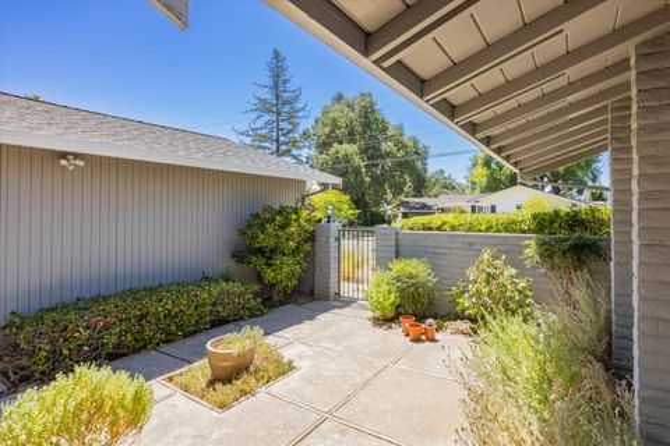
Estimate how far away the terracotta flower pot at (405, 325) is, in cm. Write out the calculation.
Edge pixels: (407, 314), (407, 336)
Actual size ≈ 32.6 cm
Size in pixels = 336 - 314 = 22 px
Focal length ≈ 340 px
Distance = focal length * actual size / size in pixels = 340 * 32.6 / 22 = 503.8 cm
